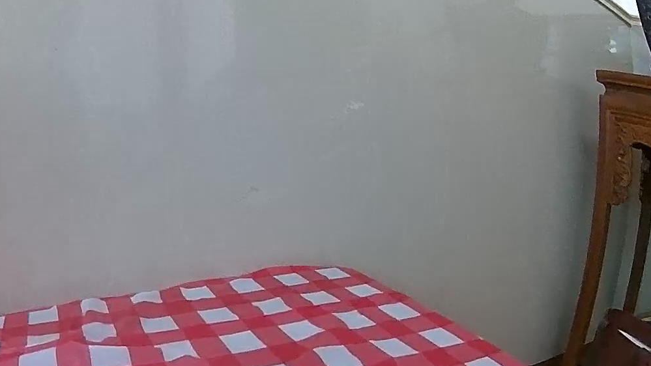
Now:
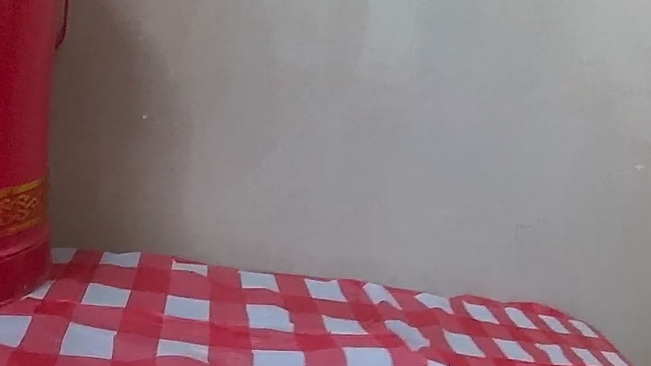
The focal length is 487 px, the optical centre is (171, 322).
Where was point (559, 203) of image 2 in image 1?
[264, 172]
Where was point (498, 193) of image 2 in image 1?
[192, 185]
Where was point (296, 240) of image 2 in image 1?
[22, 282]
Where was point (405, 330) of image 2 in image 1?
[99, 327]
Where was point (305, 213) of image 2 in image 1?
[22, 260]
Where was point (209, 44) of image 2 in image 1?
out of view
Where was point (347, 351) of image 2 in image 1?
[26, 355]
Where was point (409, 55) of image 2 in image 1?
[70, 104]
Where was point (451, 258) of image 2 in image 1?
[165, 254]
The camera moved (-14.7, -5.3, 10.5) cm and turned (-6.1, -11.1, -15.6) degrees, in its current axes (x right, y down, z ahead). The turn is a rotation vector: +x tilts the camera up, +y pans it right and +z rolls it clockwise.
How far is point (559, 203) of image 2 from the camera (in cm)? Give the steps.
In image 1: (264, 172)
Lens distortion: too large to triangulate
Depth: about 36.9 cm
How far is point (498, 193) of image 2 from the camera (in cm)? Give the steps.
In image 1: (192, 185)
Lens distortion: too large to triangulate
Depth: about 37.3 cm
